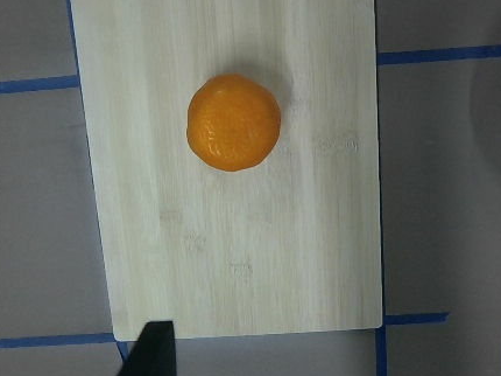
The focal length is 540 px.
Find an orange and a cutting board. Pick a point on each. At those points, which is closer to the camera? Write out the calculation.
Orange: pixel (234, 113), depth ≈ 38.3 cm
Cutting board: pixel (265, 249), depth ≈ 47.5 cm
Compare the depths: 38.3 < 47.5
Closer to the camera: orange
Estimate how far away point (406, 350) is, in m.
0.502
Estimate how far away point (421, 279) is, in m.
0.488
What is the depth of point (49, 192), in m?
0.475
